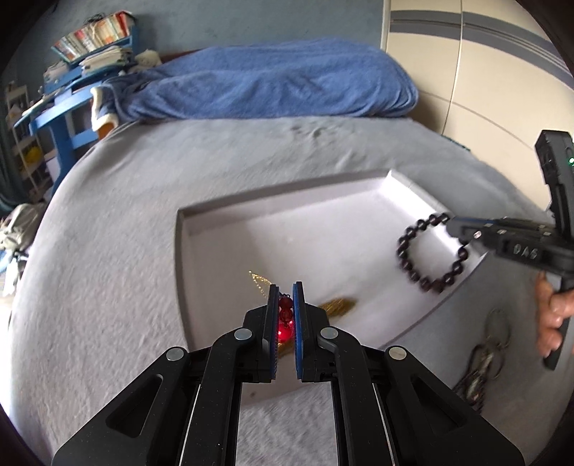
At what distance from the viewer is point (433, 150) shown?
0.538 metres

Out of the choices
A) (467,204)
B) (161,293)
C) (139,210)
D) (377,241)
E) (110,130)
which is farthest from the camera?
(110,130)

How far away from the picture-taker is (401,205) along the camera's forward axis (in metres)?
0.282

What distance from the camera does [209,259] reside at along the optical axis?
204 millimetres

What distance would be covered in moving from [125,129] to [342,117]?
2.554ft

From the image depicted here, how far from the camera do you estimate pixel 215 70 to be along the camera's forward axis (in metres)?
0.674

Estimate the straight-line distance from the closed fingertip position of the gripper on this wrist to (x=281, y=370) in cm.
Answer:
5.8

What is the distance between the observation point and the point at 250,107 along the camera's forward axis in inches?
27.08

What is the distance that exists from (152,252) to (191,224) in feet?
0.181

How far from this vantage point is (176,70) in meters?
0.721

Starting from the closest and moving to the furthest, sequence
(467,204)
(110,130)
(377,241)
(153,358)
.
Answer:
(153,358), (377,241), (467,204), (110,130)

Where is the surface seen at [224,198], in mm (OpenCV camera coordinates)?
(-65, -40, 221)

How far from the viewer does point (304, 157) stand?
1.288 ft

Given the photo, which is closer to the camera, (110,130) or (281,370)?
(281,370)

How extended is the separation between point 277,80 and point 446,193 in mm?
686

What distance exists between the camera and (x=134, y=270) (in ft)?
0.614

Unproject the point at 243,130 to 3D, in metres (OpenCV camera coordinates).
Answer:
(-0.113, -0.276, 0.521)

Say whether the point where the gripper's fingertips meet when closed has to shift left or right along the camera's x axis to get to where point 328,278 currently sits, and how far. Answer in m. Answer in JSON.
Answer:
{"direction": "right", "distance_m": 0.038}

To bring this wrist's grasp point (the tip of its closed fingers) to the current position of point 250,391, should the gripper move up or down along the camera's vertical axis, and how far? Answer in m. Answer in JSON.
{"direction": "down", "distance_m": 0.069}

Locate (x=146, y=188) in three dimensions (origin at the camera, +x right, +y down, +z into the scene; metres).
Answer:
(-0.231, -0.080, 0.305)

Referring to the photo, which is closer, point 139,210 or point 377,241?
point 377,241

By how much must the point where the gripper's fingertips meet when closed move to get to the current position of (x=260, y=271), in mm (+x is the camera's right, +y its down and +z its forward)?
(-24, -3, 67)

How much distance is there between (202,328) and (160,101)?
31.62 inches

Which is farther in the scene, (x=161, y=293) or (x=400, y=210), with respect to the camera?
(x=400, y=210)

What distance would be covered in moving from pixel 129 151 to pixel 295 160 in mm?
431

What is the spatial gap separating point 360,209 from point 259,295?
0.560ft

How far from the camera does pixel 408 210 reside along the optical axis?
274mm
